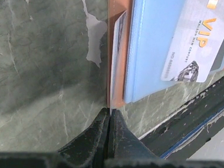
1. I'd like the distance from the camera to the card holder near [154, 43].
176 mm
2. I'd like the distance from the camera to the thin card near [117, 56].
168 mm
3. I'd like the distance from the camera to the spot at [157, 3].
158 mm
